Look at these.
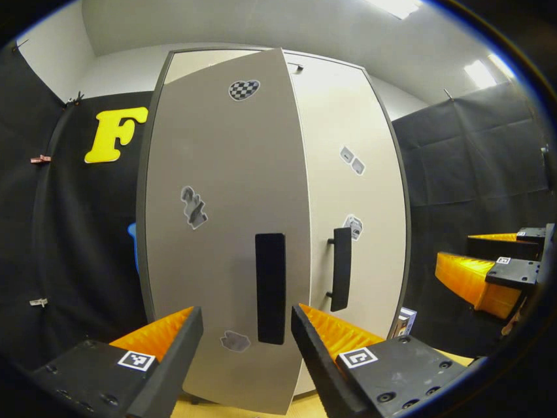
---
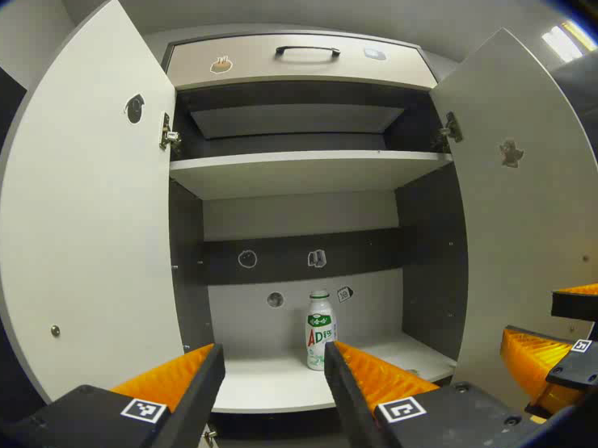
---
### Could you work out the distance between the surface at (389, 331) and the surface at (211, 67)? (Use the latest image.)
Approximately 31.4 inches.

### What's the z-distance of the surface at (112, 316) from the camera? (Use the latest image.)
Approximately 6.6 inches.

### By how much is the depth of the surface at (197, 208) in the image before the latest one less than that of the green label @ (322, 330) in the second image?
8.2 inches.

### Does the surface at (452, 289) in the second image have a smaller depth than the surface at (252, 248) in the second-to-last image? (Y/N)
N.

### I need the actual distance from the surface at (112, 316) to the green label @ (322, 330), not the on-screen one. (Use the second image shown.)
Approximately 15.1 inches.

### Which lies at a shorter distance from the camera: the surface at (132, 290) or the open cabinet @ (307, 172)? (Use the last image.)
The surface at (132, 290).

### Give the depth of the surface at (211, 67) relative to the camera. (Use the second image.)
Approximately 13.9 inches.

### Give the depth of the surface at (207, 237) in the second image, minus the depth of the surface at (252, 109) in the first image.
13.6 inches.

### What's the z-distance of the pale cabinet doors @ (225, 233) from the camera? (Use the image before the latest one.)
Approximately 9.2 inches.

